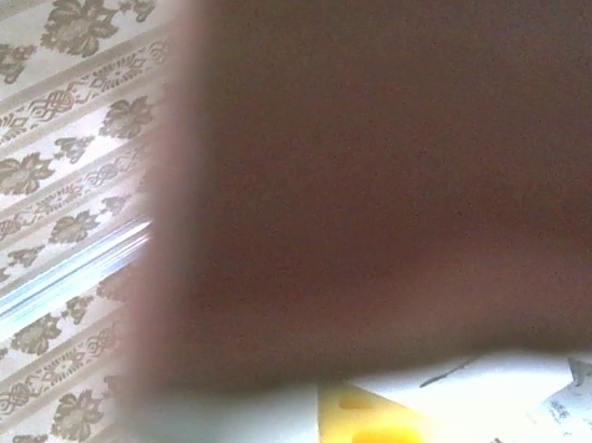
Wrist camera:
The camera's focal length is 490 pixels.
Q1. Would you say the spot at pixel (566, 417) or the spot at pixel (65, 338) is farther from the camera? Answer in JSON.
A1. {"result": "spot at pixel (65, 338)"}

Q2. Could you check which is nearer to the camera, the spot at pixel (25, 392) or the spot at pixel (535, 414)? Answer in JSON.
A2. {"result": "spot at pixel (535, 414)"}

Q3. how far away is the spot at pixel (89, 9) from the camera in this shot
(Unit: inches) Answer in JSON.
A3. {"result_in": 17.5}

